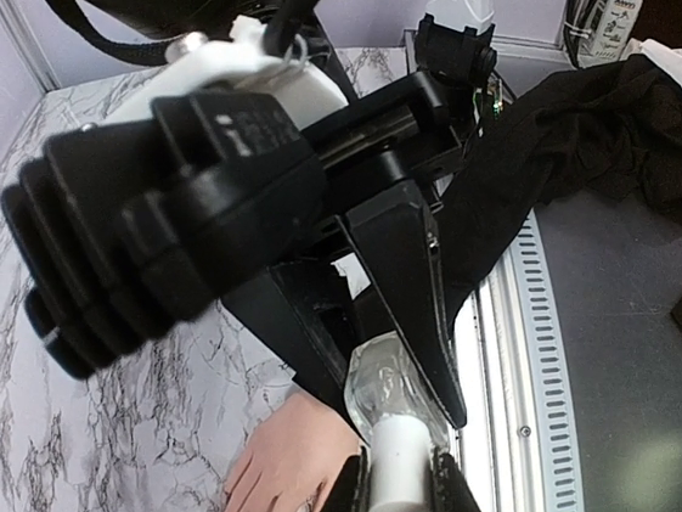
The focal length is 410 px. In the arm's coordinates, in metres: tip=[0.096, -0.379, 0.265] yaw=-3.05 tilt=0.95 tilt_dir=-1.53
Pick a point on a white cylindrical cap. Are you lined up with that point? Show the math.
White cylindrical cap: at (401, 466)
Going straight down, the gripper lands at: (383, 472)
Offset right in the picture ≈ 0.000 m
Offset up in the picture ≈ 0.002 m
Picture right, in the arm's axes = (cos(yaw), sin(yaw)) = (cos(-3.05), sin(-3.05)) = (-0.996, -0.091)
Picture up, in the arm's axes = (-sin(yaw), cos(yaw)) = (0.091, -0.996)
Move = offset right * picture right + offset up * picture up = 0.000 * (-0.996, -0.091) + 0.002 * (0.091, -0.996) = (0.000, -0.002) m
Target = tip + move = (0.096, -0.379) + (0.000, -0.002) = (0.096, -0.381) m
Length of the move = sqrt(0.000^2 + (-0.002)^2) = 0.002 m
Lined up (within 0.02 m)? 0.002 < 0.02, so yes
